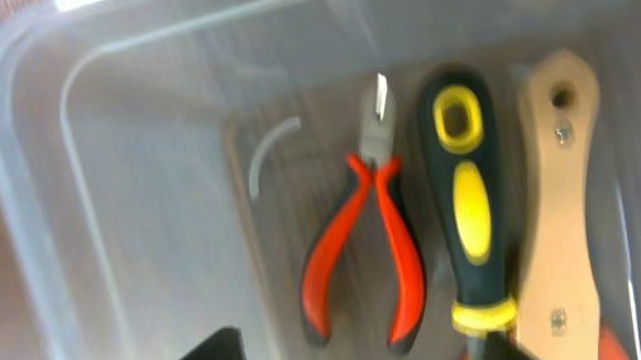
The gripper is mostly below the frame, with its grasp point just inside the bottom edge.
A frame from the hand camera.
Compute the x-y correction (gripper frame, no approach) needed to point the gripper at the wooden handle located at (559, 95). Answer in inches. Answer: 3.0 to the right / 1.7 up
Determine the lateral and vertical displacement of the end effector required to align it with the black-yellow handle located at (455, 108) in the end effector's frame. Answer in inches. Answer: 1.3 to the right / 1.6 up
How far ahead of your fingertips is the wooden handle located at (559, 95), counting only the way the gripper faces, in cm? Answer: 8.9
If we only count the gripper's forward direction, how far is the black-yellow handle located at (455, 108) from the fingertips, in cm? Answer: 7.5
